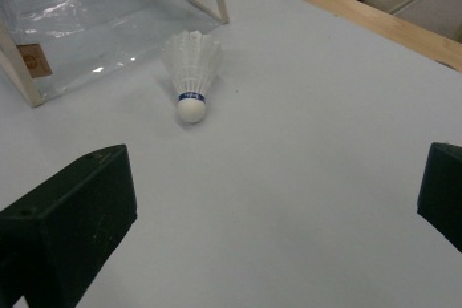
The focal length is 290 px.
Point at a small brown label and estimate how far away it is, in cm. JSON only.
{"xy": [32, 63], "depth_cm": 26.7}
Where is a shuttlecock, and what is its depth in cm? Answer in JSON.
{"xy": [194, 68], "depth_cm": 26.9}
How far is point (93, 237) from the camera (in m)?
0.07
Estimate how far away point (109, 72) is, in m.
0.32
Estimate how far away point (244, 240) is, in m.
0.21
